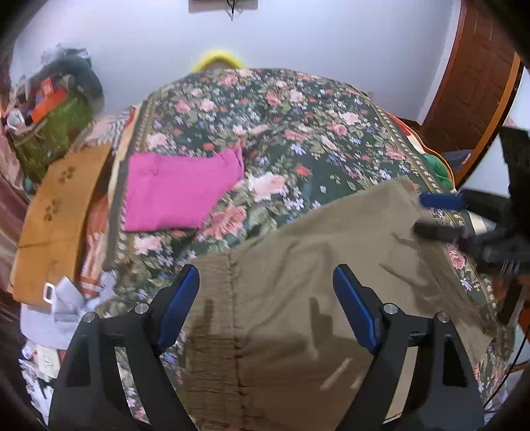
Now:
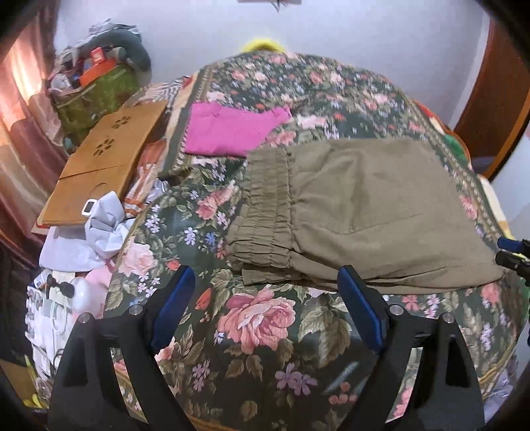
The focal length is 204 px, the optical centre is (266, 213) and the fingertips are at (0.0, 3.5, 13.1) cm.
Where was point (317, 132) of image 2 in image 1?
[274, 205]
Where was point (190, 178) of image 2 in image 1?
[134, 273]
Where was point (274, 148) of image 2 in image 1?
[216, 251]
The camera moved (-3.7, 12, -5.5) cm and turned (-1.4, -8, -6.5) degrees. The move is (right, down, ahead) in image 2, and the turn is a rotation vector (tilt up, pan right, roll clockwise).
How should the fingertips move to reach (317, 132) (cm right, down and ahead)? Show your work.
Match in image 1: (274, 205)
Lens distortion: too large to triangulate
Depth by eye ~ 31.0 cm
Right of the camera ~ 8.4 cm
Down from the camera ~ -13.2 cm
Offset = (right, down, depth) - fingertips = (8.4, -13.2, 31.0) - (0.0, 3.5, 13.1) = (8.4, -16.7, 17.9) cm
Between the fingers? no
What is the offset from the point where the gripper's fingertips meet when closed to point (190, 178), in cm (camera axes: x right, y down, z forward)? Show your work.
Match in image 1: (134, 273)
Lens distortion: too large to triangulate
Depth by eye ~ 32.6 cm
Right of the camera ~ -12.8 cm
Down from the camera ~ -6.0 cm
Offset = (right, down, depth) - fingertips = (-12.8, -6.0, 32.6) - (0.0, 3.5, 13.1) = (-12.8, -9.5, 19.5) cm
Between the fingers? no
